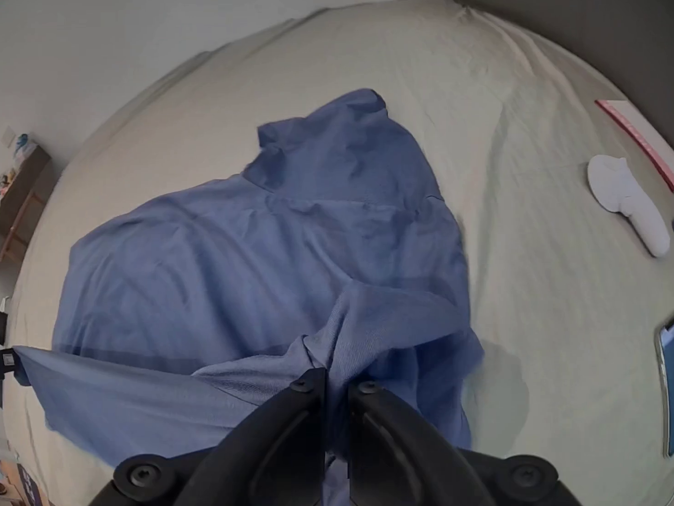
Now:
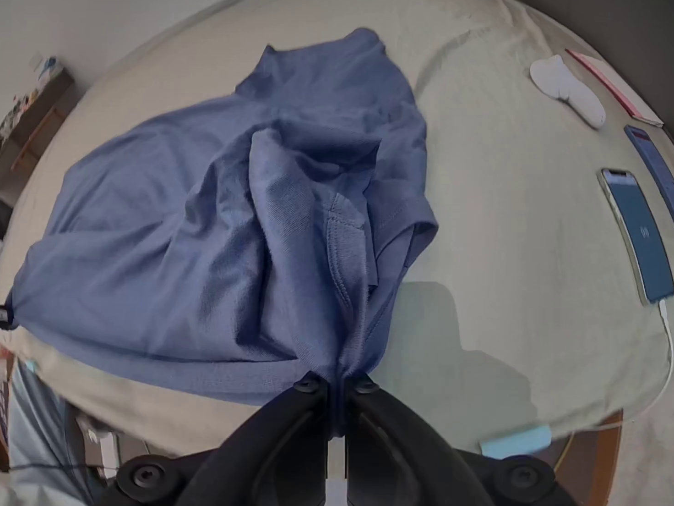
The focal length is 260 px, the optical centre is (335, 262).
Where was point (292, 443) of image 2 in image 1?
on the gripper
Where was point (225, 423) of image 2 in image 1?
out of view
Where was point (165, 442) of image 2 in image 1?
out of view
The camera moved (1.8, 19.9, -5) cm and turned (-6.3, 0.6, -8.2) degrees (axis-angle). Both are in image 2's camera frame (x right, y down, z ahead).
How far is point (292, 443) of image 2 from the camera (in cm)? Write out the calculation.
Same point in image 1: it moves with the camera, so can't triangulate
Depth ≈ 6.4 cm
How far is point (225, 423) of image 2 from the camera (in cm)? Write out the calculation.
Same point in image 1: out of view, so can't triangulate
Depth ≈ 14.4 cm
